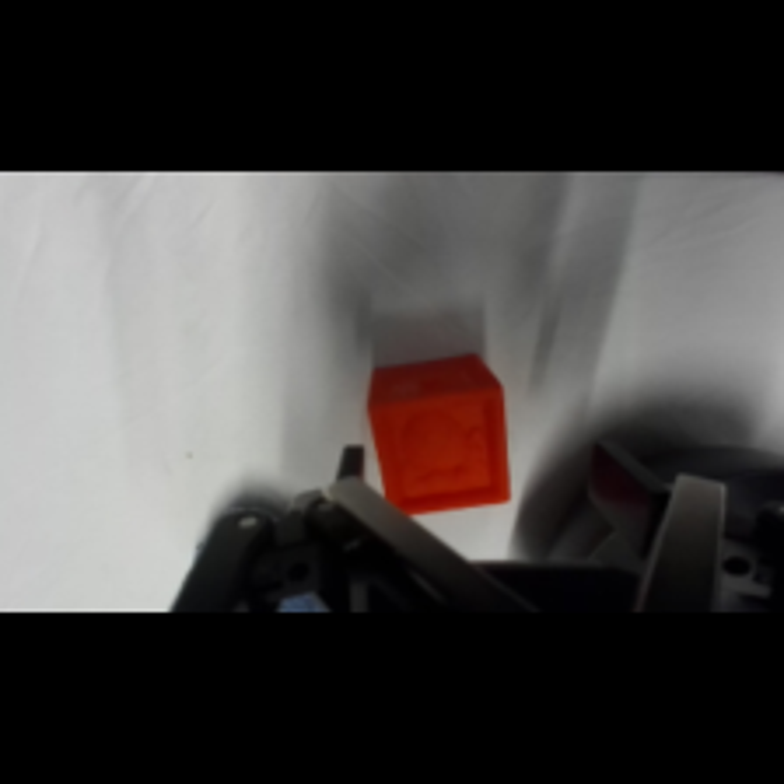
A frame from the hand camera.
check: width of the red cube at pixel [439, 428] < 4 inches? yes
Compute the depth of the red cube at pixel [439, 428] in camera coordinates. In inches, please. roughly 7.0 inches
